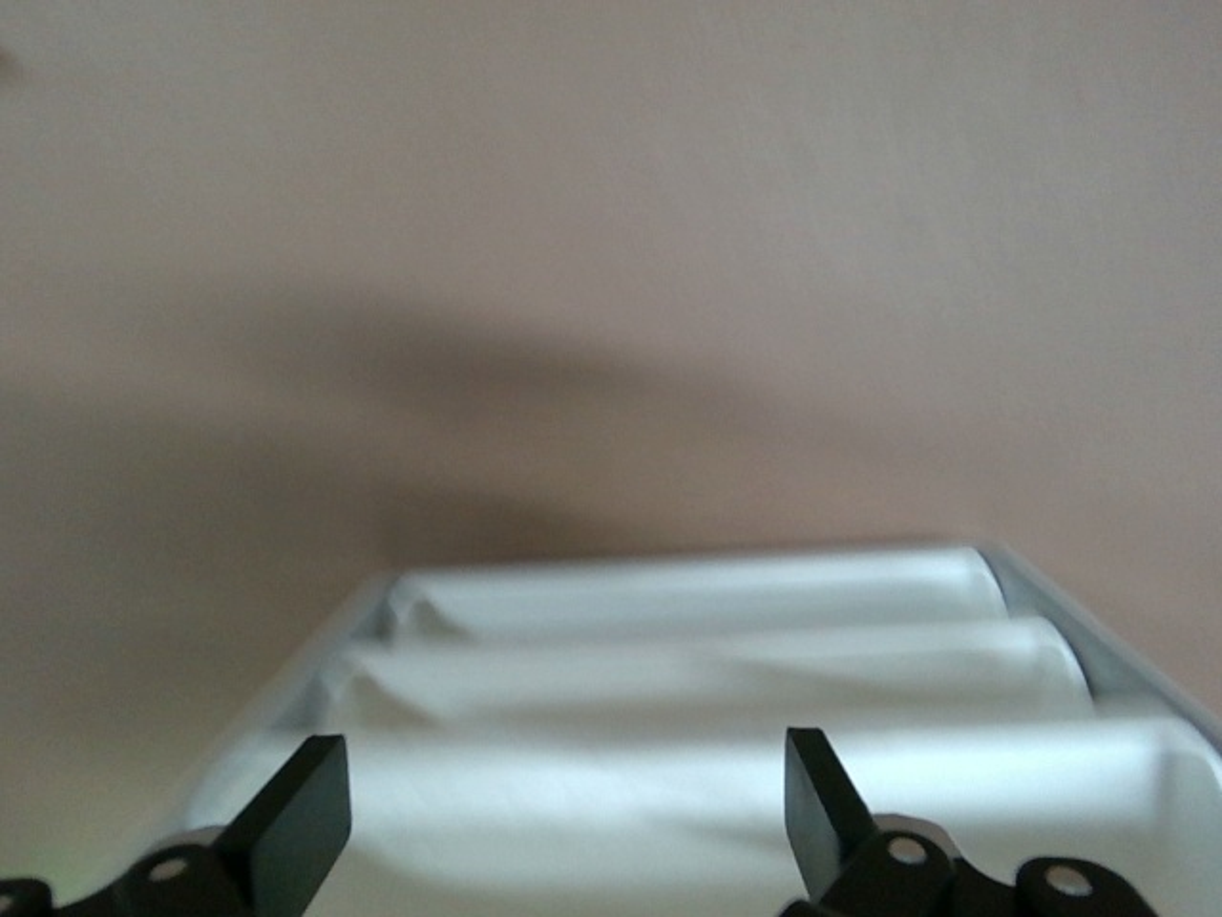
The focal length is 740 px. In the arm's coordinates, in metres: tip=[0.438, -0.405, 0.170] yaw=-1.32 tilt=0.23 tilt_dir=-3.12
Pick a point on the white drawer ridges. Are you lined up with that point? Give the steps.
White drawer ridges: pixel (688, 669)
Spot straight below the gripper: (614, 484)
Offset right in the image ≈ 0.029 m
Offset up in the image ≈ -0.038 m
Image right, in the arm's axes = (cos(yaw), sin(yaw)) = (cos(-1.32), sin(-1.32)) = (0.248, -0.969)
Image up, in the arm's axes = (-sin(yaw), cos(yaw)) = (0.969, 0.248)
Move = offset right · image right + offset up · image up = 0.029 · (0.248, -0.969) + (-0.038) · (0.969, 0.248) = (-0.030, -0.038) m
Goal = tip + move = (0.438, -0.405) + (-0.030, -0.038) = (0.408, -0.443) m
Length of the move = √((-0.030)² + (-0.038)²) = 0.048 m
Lined up (within 0.02 m)? 0.048 ≥ 0.02, so no
